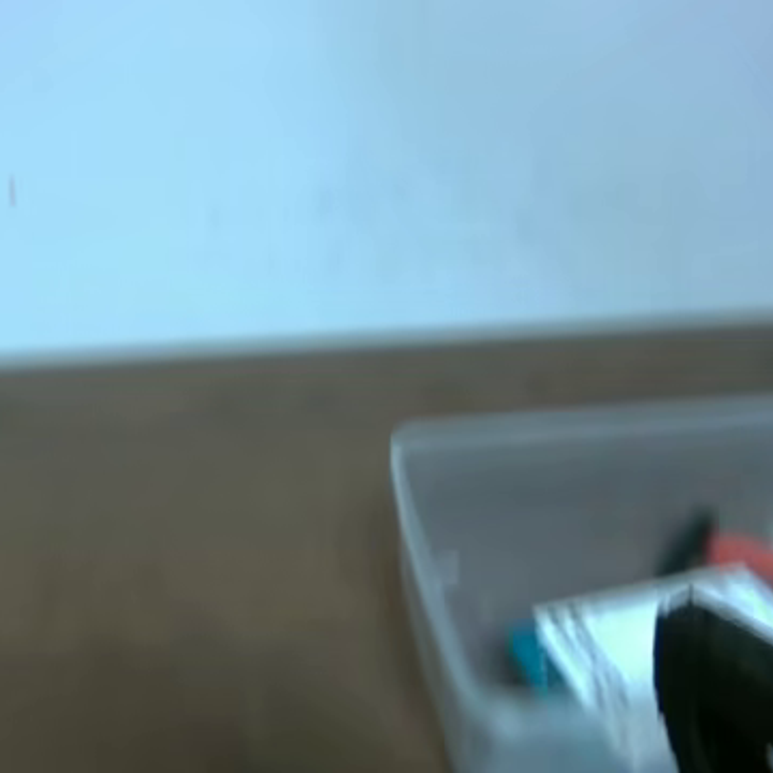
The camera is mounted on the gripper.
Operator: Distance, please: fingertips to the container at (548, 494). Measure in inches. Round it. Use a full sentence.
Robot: The straight-line distance between the gripper tips and the container at (548, 494) is 15 in.
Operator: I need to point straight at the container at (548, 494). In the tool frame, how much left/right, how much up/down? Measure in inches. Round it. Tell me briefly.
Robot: Shift 6 in right and 7 in down.
